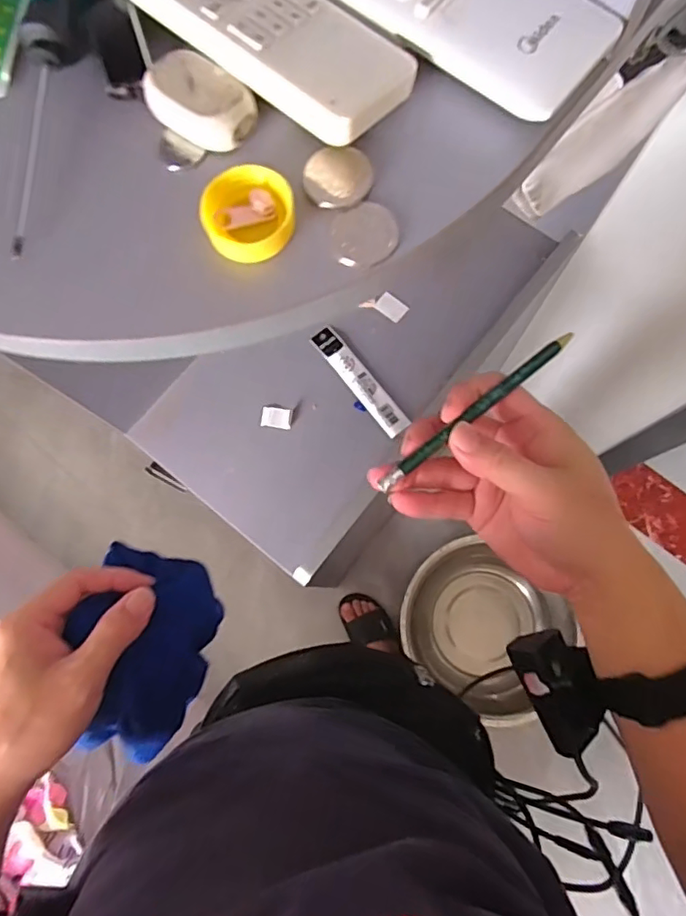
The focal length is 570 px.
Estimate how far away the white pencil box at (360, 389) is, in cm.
67.2
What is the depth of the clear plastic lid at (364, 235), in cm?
19.8
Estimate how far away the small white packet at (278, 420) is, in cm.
66.5
